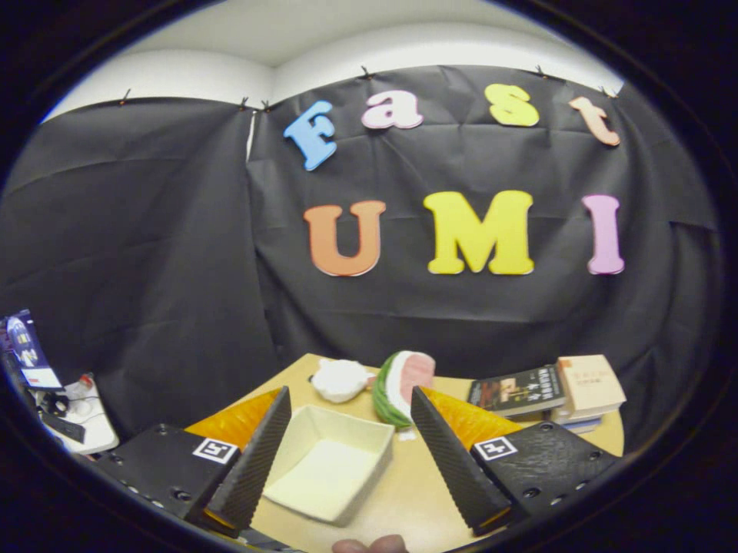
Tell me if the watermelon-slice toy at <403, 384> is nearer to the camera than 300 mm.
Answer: no
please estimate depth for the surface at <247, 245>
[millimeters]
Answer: 1025
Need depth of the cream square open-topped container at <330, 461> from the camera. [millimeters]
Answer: 382
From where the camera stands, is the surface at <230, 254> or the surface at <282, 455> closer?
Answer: surface at <282, 455>
